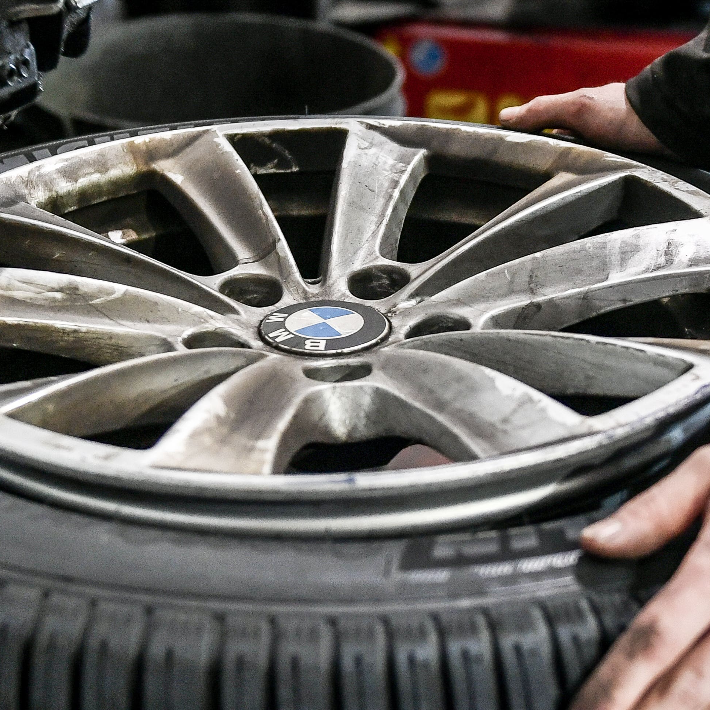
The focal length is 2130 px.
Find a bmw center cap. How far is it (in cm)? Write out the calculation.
Position in the image: (323, 327)
Endpoints: (262, 329), (386, 325)
Apparent span = sqrt((386 - 262)**2 + (329 - 325)**2) = 124 px
Actual span ~ 6.9 cm
Distance from the camera = focal length * actual span / apparent span = 2130 * 6.9 / 124 = 118.5 cm
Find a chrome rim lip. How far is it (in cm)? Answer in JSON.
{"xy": [308, 494], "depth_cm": 94.7}
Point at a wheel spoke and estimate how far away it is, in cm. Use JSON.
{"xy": [41, 311], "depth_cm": 114.8}
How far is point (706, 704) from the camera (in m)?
0.874
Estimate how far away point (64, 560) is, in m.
0.905
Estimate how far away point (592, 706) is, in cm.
87.5
